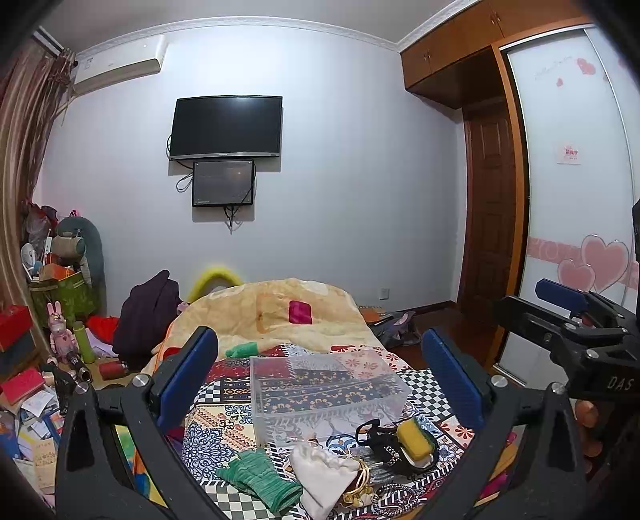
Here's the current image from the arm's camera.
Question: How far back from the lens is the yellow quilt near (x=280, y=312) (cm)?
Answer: Roughly 83.1 centimetres

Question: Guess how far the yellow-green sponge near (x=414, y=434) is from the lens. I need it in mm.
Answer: Roughly 250 millimetres

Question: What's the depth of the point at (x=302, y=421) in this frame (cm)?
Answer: Roughly 29.7 centimetres

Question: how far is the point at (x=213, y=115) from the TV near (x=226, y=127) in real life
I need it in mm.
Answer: Roughly 132 millimetres

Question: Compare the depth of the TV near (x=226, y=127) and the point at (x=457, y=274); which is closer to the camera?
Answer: The TV near (x=226, y=127)

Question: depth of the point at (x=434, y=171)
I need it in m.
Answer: Roughly 1.925 metres

